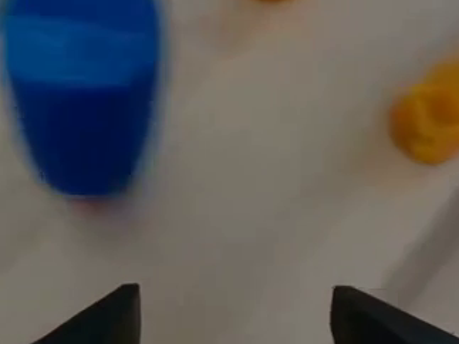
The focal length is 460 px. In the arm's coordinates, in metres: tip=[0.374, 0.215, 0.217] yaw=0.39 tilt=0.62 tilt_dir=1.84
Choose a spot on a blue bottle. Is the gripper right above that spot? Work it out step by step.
Blue bottle: pixel (80, 14)
Where the gripper would land: (211, 329)
Offset right in the picture ≈ -0.039 m
Offset up in the picture ≈ 0.065 m
Picture right, in the arm's axes = (cos(yaw), sin(yaw)) = (cos(0.39), sin(0.39)) = (0.925, 0.380)
Picture up, in the arm's axes = (-sin(yaw), cos(yaw)) = (-0.380, 0.925)
Move = offset right × picture right + offset up × picture up = -0.039 × (0.925, 0.380) + 0.065 × (-0.380, 0.925) = (-0.061, 0.045) m
Goal = tip + move = (0.374, 0.215) + (-0.061, 0.045) = (0.313, 0.260) m
Length of the move = √((-0.061)² + 0.045²) = 0.076 m
Lined up (within 0.02 m)? 0.076 ≥ 0.02, so no
